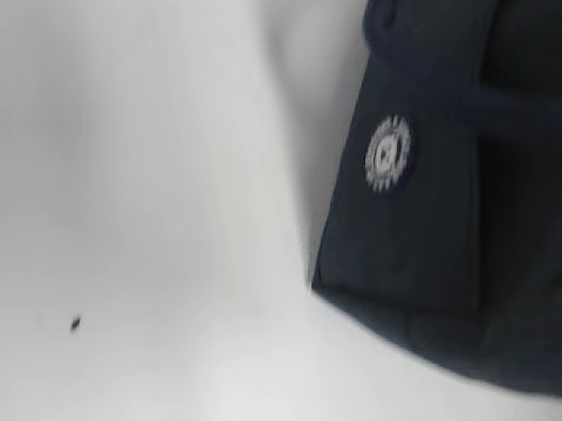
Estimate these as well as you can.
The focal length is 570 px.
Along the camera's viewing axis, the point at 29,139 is 34.7 centimeters out.
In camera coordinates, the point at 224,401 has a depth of 34.3 centimeters.
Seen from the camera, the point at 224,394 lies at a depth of 34.3 centimeters.
